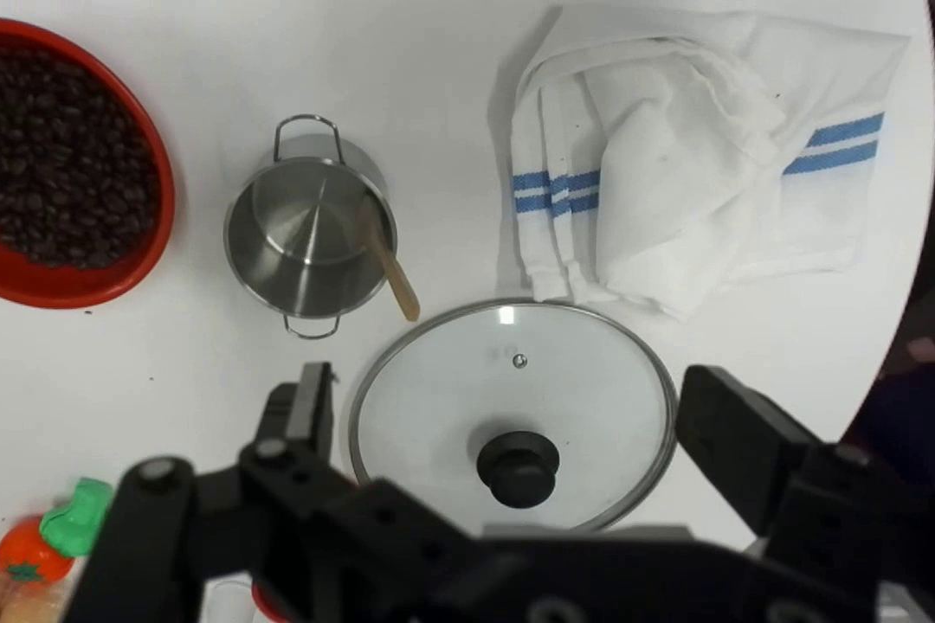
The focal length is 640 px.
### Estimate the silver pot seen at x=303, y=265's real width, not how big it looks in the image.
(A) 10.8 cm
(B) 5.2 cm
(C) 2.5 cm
A

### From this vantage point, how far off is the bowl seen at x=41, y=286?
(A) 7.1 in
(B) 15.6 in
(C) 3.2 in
B

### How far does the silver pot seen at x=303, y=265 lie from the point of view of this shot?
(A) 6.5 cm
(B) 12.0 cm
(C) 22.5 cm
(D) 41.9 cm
D

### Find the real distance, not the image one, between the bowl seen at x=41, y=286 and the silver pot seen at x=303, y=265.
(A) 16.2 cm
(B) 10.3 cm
A

